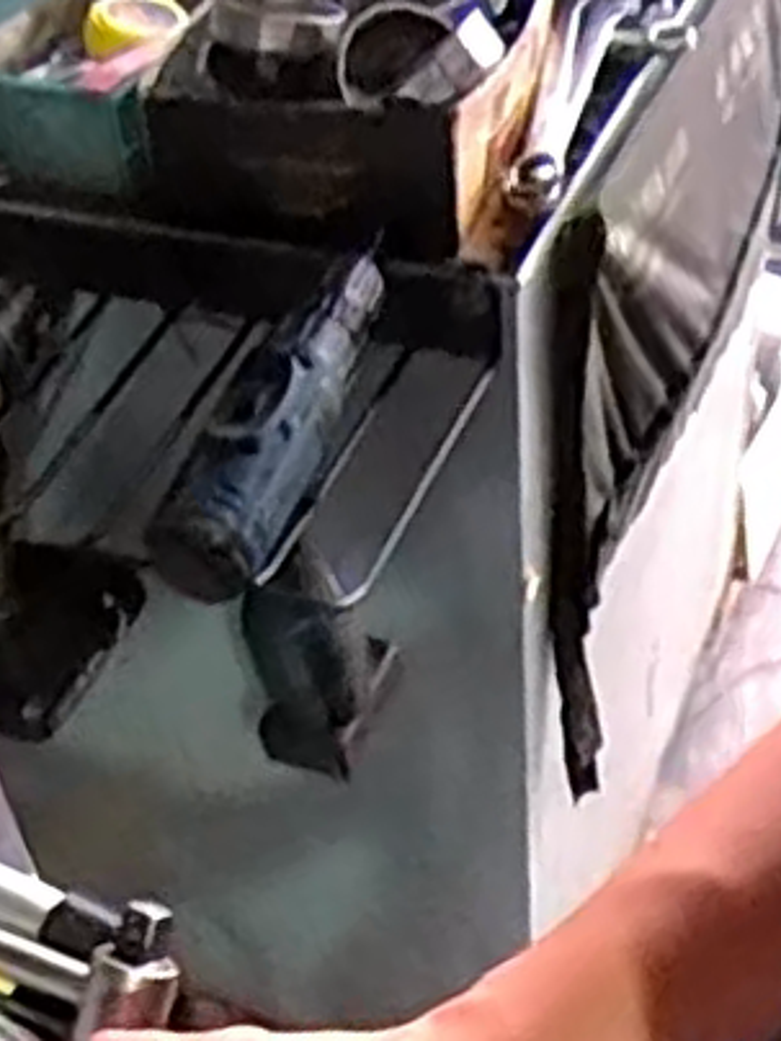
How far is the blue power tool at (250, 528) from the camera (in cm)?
68.9
